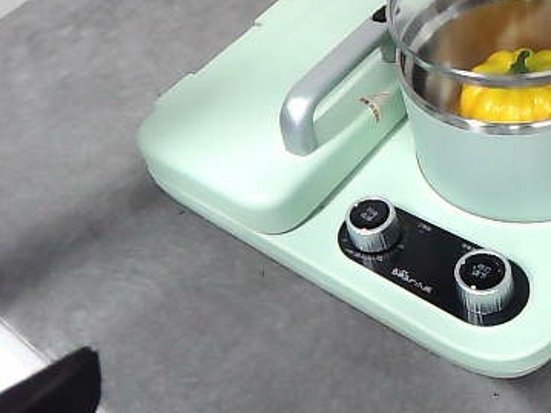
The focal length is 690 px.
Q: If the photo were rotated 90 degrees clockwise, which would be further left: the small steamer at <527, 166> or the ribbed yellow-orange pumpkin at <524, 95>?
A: the small steamer
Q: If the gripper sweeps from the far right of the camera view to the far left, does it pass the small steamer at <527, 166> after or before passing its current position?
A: before
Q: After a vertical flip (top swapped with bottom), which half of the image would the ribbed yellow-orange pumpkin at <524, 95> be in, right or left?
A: right
